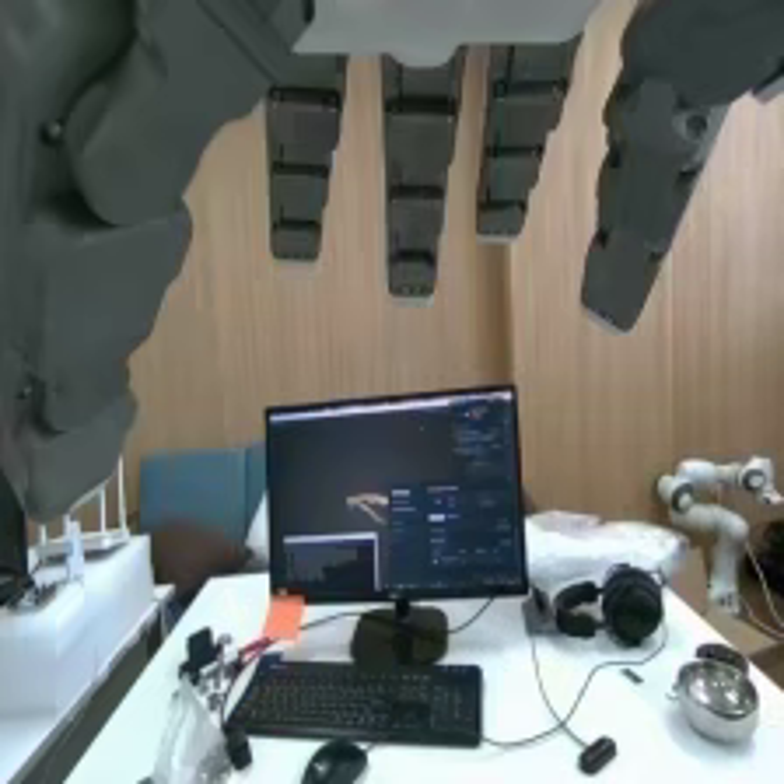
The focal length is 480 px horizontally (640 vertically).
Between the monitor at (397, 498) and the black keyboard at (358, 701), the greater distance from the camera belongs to the monitor.
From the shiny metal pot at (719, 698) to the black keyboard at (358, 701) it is 58.2 centimetres.
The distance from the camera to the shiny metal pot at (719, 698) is 74.0 centimetres.
